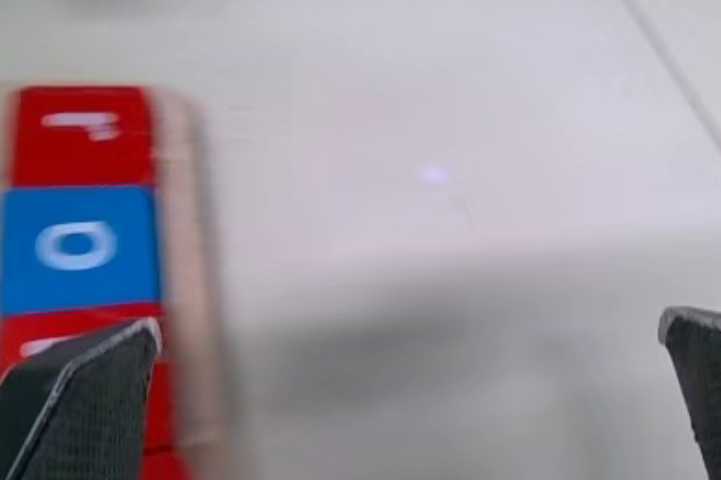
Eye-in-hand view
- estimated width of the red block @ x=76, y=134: 3 centimeters
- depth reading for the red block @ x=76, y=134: 17 centimeters
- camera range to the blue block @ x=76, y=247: 15 centimeters
